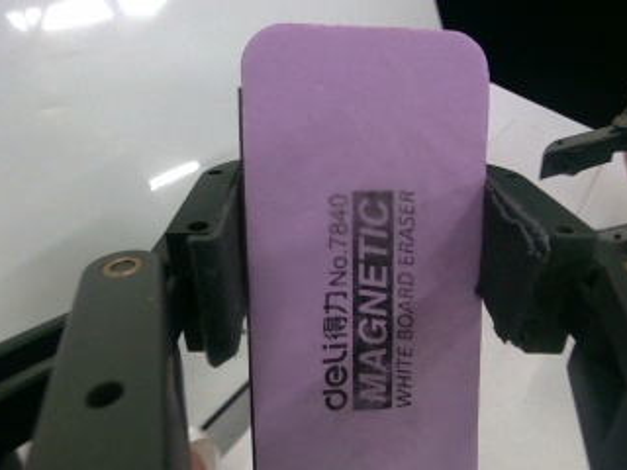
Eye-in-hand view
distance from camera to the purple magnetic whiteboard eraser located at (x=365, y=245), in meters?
0.097 meters

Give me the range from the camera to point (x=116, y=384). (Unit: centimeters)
5.5 centimeters

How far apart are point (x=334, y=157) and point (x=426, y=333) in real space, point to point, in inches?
1.8 inches

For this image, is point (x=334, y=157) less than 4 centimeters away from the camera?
No

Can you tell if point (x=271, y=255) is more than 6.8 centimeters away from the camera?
Yes

